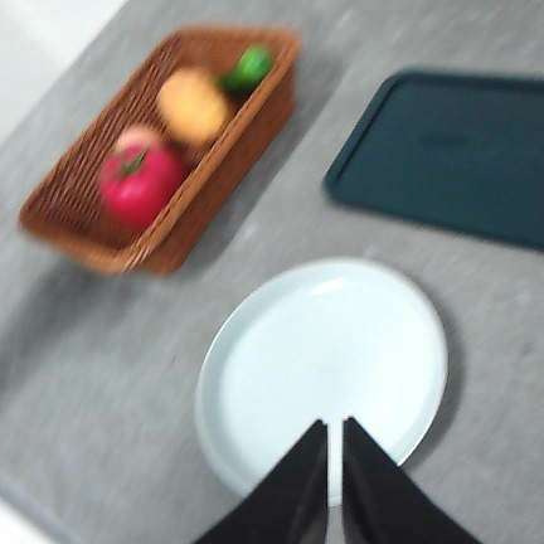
how far r the fingers from the white plate at (338, 339)
29.8 cm.
